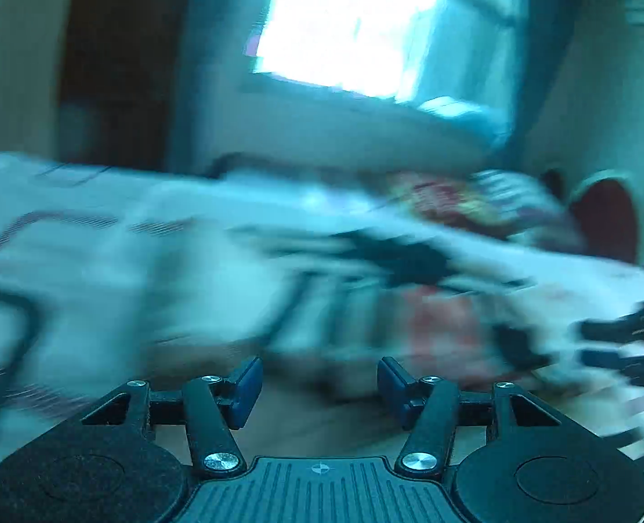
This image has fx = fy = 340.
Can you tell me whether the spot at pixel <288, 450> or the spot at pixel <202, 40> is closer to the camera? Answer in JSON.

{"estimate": "spot at pixel <288, 450>"}

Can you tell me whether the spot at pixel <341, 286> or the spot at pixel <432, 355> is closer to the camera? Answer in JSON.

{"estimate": "spot at pixel <432, 355>"}

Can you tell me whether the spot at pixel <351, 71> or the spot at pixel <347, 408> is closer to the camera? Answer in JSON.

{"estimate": "spot at pixel <347, 408>"}

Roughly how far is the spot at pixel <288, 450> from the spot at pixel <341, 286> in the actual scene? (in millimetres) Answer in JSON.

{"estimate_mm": 170}

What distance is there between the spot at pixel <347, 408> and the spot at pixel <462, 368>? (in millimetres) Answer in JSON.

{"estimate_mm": 111}

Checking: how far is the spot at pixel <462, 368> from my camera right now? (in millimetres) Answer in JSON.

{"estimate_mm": 245}

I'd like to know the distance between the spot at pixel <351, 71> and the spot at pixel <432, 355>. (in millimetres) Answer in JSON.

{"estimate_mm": 1902}

